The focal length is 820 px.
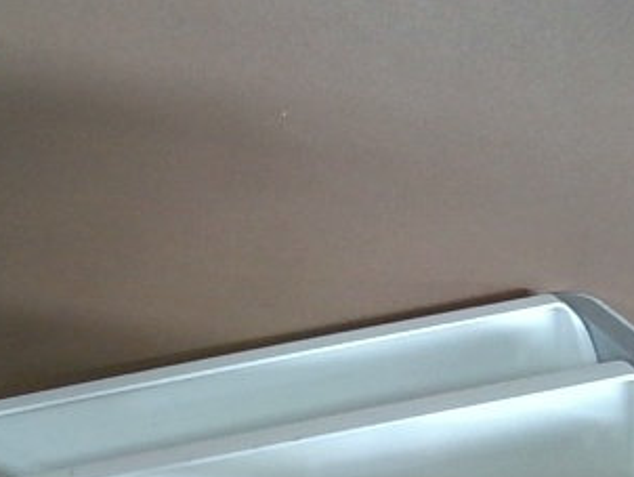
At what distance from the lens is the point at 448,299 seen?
33.6cm

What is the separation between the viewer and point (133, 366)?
32.5cm

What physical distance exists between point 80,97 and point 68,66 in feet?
0.037

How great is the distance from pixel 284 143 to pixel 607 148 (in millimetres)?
124

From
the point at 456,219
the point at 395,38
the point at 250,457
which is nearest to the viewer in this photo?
the point at 250,457

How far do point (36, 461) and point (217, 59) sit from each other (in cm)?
16.8

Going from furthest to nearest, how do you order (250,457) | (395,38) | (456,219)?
(456,219) → (395,38) → (250,457)

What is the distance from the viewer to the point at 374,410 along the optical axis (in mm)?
256

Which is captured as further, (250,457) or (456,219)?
(456,219)

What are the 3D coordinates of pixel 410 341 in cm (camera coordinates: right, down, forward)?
(3.6, 4.0, 31.7)

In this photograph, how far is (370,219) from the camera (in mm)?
322

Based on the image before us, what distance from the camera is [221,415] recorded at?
12.27 inches

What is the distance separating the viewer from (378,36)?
0.302 meters

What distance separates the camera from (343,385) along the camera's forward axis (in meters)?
0.315

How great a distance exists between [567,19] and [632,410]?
0.465 feet

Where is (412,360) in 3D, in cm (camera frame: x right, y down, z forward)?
(3.7, 4.8, 31.6)

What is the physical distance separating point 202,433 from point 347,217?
0.101m

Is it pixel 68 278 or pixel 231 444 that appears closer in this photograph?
pixel 231 444

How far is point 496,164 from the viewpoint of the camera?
0.322m

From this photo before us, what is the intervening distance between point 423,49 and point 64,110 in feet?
0.428

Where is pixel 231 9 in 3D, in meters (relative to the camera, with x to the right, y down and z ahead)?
(-0.030, -0.078, 0.292)

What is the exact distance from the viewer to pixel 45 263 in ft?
1.010

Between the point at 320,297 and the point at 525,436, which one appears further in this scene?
the point at 320,297
